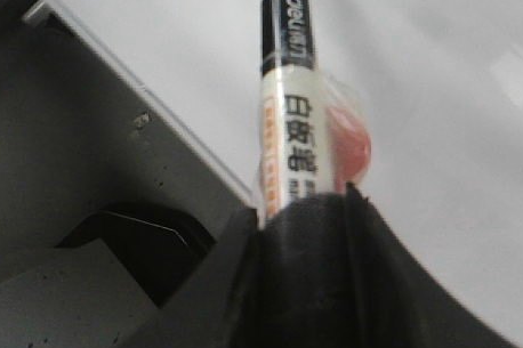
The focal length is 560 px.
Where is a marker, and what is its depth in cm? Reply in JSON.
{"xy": [296, 145], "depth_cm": 12.0}
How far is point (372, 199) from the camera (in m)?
0.27
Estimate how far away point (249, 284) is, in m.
0.09
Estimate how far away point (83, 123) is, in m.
1.15
